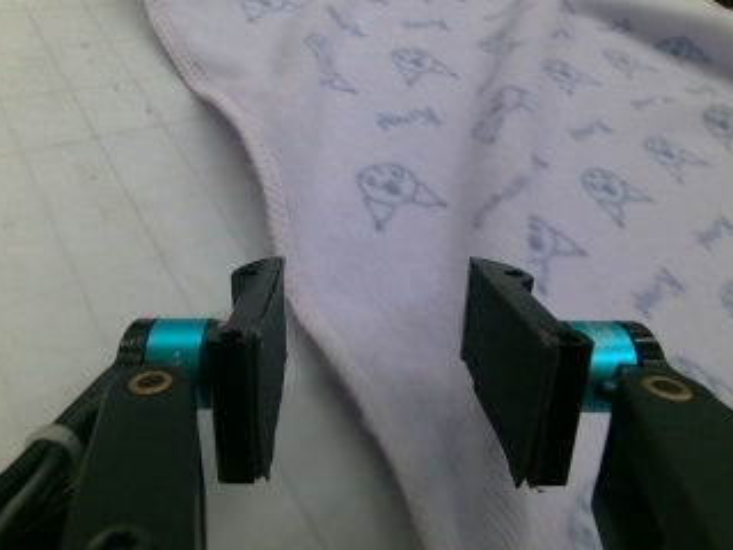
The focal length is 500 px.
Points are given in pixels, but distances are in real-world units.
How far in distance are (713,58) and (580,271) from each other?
0.669 ft

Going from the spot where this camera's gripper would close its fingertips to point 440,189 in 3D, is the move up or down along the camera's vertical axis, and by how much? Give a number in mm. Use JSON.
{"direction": "up", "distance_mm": 34}

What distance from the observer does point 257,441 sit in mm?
70

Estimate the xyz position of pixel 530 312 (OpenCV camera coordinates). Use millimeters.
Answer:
(26, 6, 81)

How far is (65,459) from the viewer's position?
0.190ft

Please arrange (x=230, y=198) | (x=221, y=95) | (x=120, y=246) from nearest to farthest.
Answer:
(x=120, y=246)
(x=230, y=198)
(x=221, y=95)

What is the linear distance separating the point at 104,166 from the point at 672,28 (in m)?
0.304

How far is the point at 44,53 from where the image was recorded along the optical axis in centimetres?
15.4

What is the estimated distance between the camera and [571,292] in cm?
15.5

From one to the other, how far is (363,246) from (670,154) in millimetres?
173

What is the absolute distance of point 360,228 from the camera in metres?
0.133

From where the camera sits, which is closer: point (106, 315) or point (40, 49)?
point (106, 315)

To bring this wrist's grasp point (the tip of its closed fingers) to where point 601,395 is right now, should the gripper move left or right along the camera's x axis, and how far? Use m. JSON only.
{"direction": "right", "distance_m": 0.034}

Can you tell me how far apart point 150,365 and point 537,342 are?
0.056 m

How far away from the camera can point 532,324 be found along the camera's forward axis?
77 mm

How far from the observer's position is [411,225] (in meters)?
0.141

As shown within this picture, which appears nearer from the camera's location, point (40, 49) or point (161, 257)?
point (161, 257)

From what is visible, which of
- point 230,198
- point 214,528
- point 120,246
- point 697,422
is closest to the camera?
point 697,422

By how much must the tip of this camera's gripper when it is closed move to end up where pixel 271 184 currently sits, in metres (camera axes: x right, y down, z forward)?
(-0.026, -0.031, 0.015)

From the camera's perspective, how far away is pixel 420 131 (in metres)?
0.176

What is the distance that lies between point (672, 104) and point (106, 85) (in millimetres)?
252

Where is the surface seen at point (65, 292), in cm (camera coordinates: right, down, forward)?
(-6.9, 0.4, 10.8)

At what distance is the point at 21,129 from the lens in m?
0.132

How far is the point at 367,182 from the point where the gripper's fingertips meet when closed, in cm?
5.2

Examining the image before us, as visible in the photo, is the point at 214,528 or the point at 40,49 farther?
the point at 40,49

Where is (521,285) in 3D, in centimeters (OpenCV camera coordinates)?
(2.7, 0.2, 9.1)

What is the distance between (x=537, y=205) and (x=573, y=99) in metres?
0.081
